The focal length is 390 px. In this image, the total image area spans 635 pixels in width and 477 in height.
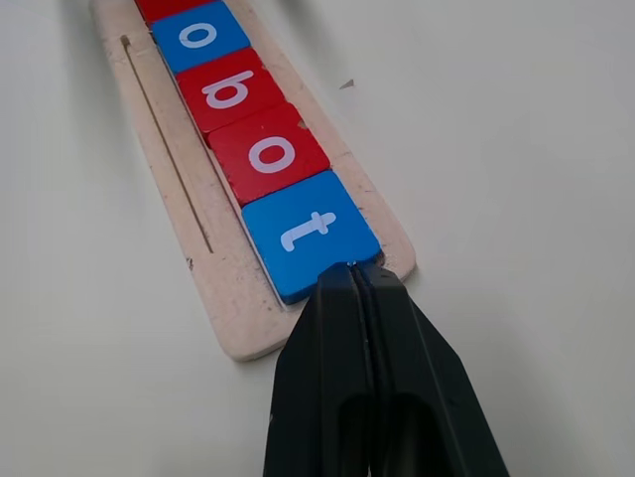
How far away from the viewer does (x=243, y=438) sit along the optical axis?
0.100 metres

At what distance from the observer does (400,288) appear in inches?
3.18

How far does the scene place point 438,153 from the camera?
0.133m

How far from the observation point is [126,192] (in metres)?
0.129

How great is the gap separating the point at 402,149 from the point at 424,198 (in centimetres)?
2.0

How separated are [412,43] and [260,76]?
6.4 cm

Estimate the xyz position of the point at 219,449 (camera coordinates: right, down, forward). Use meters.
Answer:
(-0.024, 0.054, 0.100)

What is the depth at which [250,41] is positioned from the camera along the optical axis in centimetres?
15.3

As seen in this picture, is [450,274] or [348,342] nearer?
[348,342]

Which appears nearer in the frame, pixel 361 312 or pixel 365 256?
pixel 361 312

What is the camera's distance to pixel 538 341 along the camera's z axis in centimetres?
10.9

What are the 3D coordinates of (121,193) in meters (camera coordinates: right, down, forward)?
(-0.063, -0.015, 0.129)

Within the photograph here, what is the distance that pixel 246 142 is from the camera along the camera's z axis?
5.02 inches

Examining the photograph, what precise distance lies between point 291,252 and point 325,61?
8.5cm

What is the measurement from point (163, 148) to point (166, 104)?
0.019 metres

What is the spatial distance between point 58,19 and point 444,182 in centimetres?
17.5

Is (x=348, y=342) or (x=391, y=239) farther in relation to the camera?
(x=391, y=239)

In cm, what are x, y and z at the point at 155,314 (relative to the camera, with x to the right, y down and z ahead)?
(-4.5, 2.2, 11.3)

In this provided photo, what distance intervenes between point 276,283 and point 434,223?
0.053m

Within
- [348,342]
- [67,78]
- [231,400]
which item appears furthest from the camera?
[67,78]

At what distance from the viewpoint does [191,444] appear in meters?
0.101

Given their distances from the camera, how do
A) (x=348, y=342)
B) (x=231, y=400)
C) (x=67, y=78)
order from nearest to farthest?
(x=348, y=342)
(x=231, y=400)
(x=67, y=78)

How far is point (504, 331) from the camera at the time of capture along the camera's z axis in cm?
11.0
